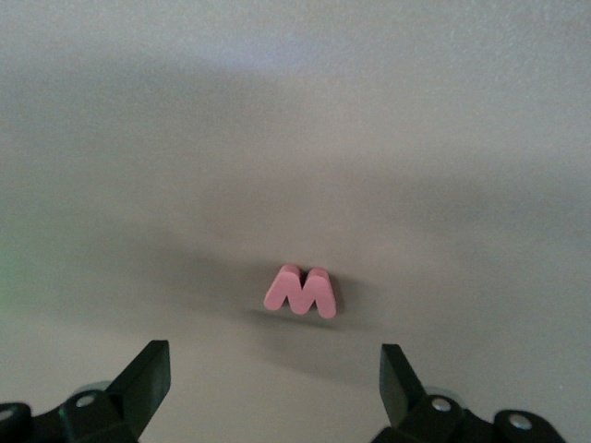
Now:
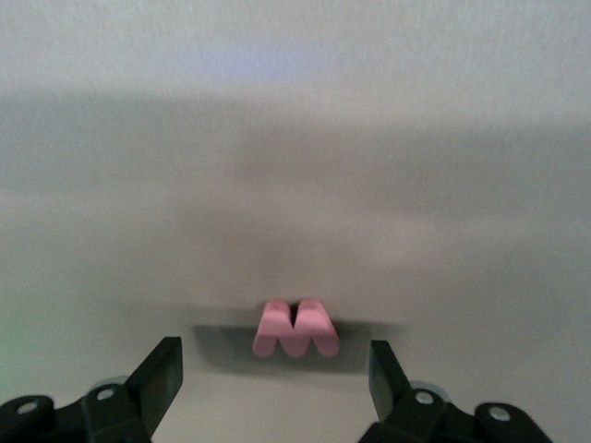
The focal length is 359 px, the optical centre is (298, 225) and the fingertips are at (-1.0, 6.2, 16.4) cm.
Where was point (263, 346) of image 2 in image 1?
[273, 301]
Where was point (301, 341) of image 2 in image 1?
[306, 301]
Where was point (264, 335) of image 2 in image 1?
[276, 291]
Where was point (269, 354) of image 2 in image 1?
[276, 308]
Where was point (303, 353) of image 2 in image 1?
[306, 311]
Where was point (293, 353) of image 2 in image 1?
[298, 310]
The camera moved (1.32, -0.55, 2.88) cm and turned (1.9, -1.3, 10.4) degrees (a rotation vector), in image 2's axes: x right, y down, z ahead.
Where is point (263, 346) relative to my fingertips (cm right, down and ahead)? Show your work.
Same point in image 1: (273, 301)
Lens distortion: small
Without the rotation = (273, 301) rotated by (-1.9, 1.3, -10.4) degrees = (296, 316)
Parallax in x = 296 − 263 = 33 px
Pixels from centre = 296 − 298 = -2 px
Depth = (focal length × move right − pixels from centre × move ahead) / parallax = (359 × 1.32 − (-2) × 2.88) / 33 = (473.88 − (-5.76)) / 33 = 479.64 / 33 = 14.5 cm
Right of the camera = (x − centre x) × depth / focal length = (263 − 298) × 14.5 / 359 = -1.4 cm
Down from the camera = (y − centre y) × depth / focal length = (346 − 225) × 14.5 / 359 = 4.9 cm
From the fingertips = (right, down, depth) − fingertips = (-1.4, 4.9, 14.5) − (-1.0, 6.2, 16.4) = (-0.4, -1.3, -1.9) cm
Between the fingers? maybe
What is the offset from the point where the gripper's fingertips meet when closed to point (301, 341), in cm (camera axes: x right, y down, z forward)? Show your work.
Same point in image 1: (306, 301)
Lens distortion: small
Without the rotation = (306, 301) rotated by (-1.9, 1.3, -10.4) degrees = (329, 310)
Parallax in y = 310 − 341 = -31 px
Pixels from centre = 310 − 225 = 85 px
Depth = (focal length × move down − pixels from centre × move ahead) / parallax = (359 × (-0.55) − 85 × 2.88) / (-31) = (-197.45 − 244.8) / (-31) = -442.25 / (-31) = 14.3 cm
Right of the camera = (x − centre x) × depth / focal length = (301 − 298) × 14.3 / 359 = 0.1 cm
Down from the camera = (y − centre y) × depth / focal length = (341 − 225) × 14.3 / 359 = 4.6 cm
From the fingertips = (right, down, depth) − fingertips = (0.1, 4.6, 14.3) − (-1.0, 6.2, 16.4) = (1.1, -1.6, -2.1) cm
Between the fingers? maybe
